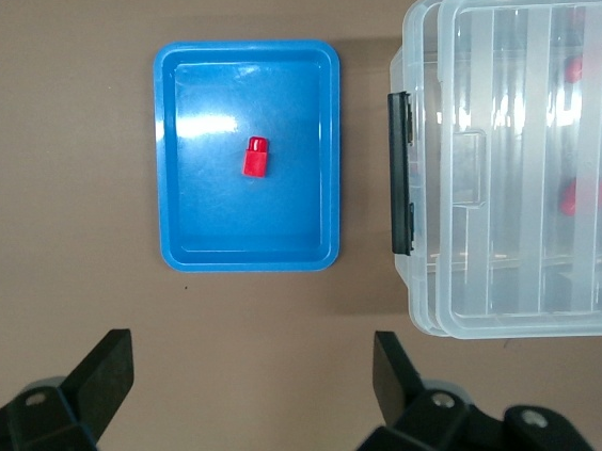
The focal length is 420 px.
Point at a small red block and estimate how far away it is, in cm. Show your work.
Pixel: (257, 157)
Opposite edges: (253, 176), (259, 137)
Size in the image = √((259 - 253)² + (176 - 137)²) = 39 px
Actual size ≈ 5.7 cm
Distance = focal length · actual size / size in the image = 420 · 5.7 / 39 = 61.4 cm
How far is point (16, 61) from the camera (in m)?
0.605
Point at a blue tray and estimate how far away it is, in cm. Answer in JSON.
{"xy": [190, 216], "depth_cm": 63.1}
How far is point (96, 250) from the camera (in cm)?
63.7
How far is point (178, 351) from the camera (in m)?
0.656
